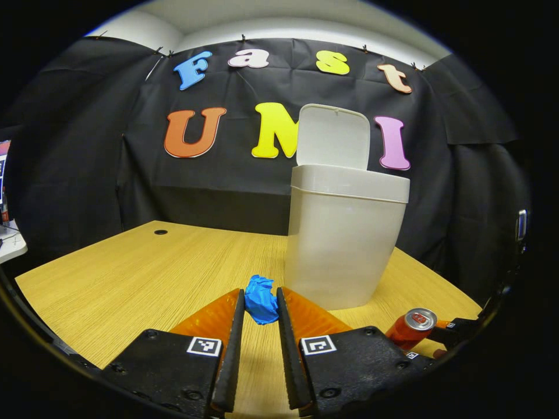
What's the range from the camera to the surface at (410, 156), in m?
~0.664 meters
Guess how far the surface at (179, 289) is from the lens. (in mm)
~292 millimeters
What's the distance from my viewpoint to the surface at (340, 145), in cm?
~40.5 centimeters
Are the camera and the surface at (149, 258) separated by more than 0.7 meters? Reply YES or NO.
NO
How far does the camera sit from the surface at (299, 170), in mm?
~277 millimeters
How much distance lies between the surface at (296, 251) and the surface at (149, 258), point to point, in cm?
~37.4 centimeters
